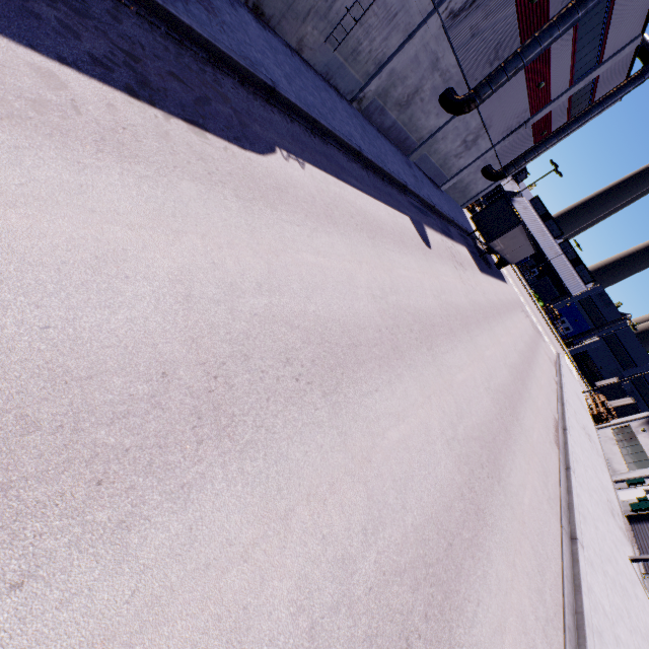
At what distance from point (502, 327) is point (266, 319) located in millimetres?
19444

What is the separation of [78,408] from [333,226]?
6.78m

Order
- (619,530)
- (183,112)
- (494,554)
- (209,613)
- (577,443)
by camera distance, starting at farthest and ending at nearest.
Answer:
(577,443)
(619,530)
(494,554)
(183,112)
(209,613)

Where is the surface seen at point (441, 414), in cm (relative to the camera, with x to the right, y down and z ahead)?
(278, 213, 771)

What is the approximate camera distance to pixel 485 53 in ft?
57.4

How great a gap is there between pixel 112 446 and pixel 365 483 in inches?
132

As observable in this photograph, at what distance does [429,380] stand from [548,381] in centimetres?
2079

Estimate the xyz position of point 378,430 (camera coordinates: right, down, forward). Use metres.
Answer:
(0.93, 1.81, 5.55)

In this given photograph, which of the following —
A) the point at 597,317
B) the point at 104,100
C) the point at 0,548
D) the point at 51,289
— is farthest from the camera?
the point at 597,317

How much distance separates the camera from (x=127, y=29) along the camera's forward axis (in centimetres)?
568

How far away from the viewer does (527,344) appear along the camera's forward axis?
2511 centimetres

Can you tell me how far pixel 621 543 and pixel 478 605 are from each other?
1502 centimetres

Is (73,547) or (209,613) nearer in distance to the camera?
(73,547)

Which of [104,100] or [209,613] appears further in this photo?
[104,100]

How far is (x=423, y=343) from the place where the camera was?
9.01 m

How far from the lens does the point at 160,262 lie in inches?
154

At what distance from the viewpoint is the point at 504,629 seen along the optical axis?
18.1ft

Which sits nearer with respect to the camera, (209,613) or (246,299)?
(209,613)

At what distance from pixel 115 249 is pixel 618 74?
124 ft

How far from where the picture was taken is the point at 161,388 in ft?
10.6

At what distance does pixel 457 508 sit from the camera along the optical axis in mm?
6242

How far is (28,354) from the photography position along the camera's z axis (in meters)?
2.59

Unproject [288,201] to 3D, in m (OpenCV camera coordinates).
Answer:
(-0.79, -2.69, 7.09)
